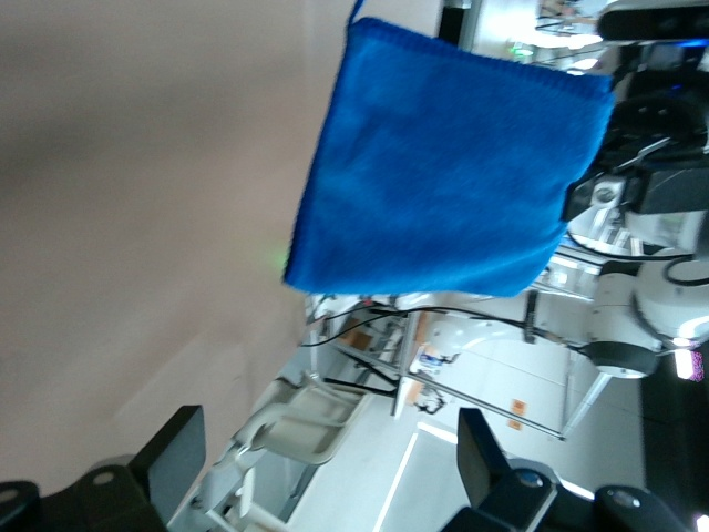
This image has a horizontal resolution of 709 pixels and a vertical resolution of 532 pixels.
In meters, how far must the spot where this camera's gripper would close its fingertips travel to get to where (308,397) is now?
1.724

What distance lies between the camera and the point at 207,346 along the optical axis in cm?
70.8

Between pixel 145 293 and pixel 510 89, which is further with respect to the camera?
pixel 145 293

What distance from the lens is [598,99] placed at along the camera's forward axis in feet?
0.627

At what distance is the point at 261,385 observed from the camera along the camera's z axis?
946 mm

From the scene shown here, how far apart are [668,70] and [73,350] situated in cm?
59.6

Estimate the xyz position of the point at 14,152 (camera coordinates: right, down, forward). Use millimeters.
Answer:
(-289, -100, 359)

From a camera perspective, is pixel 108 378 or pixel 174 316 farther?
pixel 174 316

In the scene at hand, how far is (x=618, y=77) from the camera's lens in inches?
11.69

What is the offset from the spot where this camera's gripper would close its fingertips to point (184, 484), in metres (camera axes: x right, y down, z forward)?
(-0.045, 0.006, -0.029)

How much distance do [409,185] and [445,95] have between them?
42 mm

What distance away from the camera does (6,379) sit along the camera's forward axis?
412mm

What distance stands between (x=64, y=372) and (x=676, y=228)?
0.586 meters

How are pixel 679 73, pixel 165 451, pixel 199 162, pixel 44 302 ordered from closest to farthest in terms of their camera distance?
pixel 165 451
pixel 679 73
pixel 44 302
pixel 199 162

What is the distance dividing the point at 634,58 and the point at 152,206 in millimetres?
493

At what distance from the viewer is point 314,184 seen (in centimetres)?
19.3

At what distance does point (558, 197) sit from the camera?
206mm

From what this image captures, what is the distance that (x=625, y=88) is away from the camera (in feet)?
0.978

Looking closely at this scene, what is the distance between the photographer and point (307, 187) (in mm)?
195

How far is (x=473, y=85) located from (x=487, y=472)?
155 mm

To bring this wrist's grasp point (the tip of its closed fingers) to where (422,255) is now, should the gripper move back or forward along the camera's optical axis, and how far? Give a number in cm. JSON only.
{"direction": "forward", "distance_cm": 4.4}

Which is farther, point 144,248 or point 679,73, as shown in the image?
point 144,248

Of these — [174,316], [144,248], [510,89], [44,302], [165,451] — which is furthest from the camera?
[174,316]

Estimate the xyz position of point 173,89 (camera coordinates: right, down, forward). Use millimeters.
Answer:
(-210, -207, 485)

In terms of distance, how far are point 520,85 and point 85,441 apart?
60.6cm

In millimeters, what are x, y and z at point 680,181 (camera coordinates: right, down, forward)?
(192, -53, 253)

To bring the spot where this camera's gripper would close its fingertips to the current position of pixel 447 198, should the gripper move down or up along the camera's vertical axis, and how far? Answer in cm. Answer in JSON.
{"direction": "up", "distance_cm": 9.6}
